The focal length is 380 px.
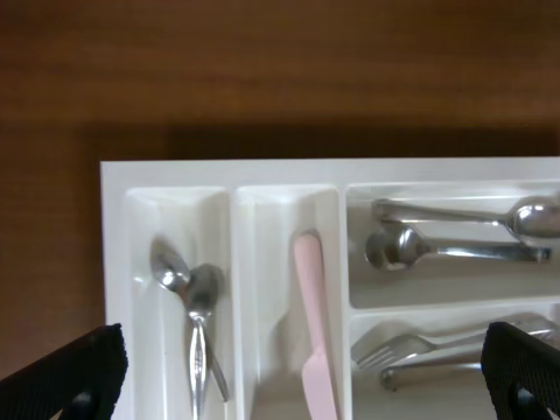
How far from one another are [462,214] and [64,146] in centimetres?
35.7

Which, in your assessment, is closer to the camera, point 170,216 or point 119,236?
point 119,236

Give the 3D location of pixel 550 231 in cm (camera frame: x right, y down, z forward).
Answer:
(24.5, 2.0, 32.5)

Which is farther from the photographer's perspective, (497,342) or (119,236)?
(119,236)

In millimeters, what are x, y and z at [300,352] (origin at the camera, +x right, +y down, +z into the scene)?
(19, 126, 333)

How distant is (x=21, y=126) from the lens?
334 millimetres

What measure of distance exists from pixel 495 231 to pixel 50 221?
39.6 centimetres

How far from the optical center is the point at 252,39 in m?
0.34

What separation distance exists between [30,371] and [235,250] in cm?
22.5

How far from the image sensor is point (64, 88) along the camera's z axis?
336 mm

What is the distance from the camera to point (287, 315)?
333mm

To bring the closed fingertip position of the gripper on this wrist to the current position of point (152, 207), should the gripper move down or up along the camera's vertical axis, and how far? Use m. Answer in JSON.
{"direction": "up", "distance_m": 0.036}

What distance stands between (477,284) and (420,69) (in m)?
0.20

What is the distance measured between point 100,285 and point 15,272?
2.76 inches

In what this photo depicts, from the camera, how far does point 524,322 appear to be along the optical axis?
338 mm

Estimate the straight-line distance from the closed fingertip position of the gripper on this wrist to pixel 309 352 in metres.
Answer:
0.26

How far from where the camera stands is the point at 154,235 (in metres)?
0.33

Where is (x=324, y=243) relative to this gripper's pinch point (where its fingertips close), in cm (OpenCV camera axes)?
(3.2, -0.6, 22.3)

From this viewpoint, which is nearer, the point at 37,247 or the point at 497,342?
the point at 497,342

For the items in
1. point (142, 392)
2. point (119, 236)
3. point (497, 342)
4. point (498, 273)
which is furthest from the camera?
point (498, 273)

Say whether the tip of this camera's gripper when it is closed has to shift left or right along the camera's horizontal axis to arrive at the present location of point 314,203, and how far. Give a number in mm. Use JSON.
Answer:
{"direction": "right", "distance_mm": 24}

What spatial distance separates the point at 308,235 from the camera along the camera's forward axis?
32.9cm

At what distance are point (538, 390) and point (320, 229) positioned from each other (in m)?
0.26

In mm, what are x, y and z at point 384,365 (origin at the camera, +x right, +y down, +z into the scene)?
(93, 138, 328)

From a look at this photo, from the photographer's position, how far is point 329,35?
344mm

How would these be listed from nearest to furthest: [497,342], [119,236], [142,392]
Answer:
[497,342] → [119,236] → [142,392]

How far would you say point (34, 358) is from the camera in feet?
1.08
